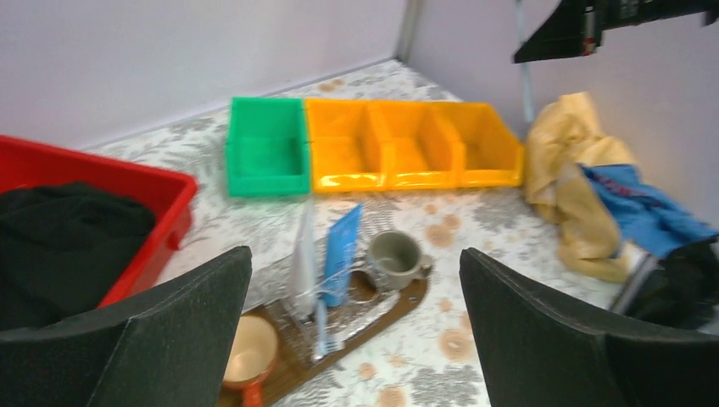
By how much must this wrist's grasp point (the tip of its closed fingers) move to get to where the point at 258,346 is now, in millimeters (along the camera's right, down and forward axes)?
(-93, 110, 186)

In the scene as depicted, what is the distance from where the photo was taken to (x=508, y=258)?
55.0cm

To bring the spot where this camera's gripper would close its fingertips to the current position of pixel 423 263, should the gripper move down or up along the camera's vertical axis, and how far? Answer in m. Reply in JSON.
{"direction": "down", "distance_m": 0.048}

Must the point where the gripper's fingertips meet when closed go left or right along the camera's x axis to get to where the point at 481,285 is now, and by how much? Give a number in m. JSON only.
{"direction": "right", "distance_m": 0.043}

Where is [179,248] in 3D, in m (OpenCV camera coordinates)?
(-0.241, 0.055, 0.481)

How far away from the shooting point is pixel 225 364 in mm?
122

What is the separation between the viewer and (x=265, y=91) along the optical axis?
785 millimetres

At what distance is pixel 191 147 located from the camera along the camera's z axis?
2.050 feet

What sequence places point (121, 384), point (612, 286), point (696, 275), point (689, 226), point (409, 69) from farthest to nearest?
point (409, 69)
point (689, 226)
point (612, 286)
point (696, 275)
point (121, 384)

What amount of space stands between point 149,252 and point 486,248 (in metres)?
0.452

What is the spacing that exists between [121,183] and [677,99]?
0.898m

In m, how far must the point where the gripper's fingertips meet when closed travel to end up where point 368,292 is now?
0.256

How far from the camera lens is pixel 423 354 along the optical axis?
0.432 m

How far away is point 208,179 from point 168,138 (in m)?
0.133

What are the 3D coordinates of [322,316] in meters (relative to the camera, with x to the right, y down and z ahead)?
(-0.036, 0.102, 0.339)

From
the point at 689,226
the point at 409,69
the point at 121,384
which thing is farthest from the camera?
the point at 409,69

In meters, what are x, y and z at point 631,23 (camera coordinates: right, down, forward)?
(0.312, -0.213, 0.416)

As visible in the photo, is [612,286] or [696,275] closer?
[696,275]

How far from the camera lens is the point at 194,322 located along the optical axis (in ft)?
0.325

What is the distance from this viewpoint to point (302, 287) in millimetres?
343

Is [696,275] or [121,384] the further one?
[696,275]

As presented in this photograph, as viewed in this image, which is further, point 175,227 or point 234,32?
point 234,32

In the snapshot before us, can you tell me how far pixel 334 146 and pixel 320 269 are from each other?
342 millimetres

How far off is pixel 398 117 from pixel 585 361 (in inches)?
25.52

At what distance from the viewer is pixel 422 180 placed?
58.9 centimetres

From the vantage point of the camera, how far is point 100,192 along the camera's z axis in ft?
1.509

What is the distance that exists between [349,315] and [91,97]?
0.545 metres
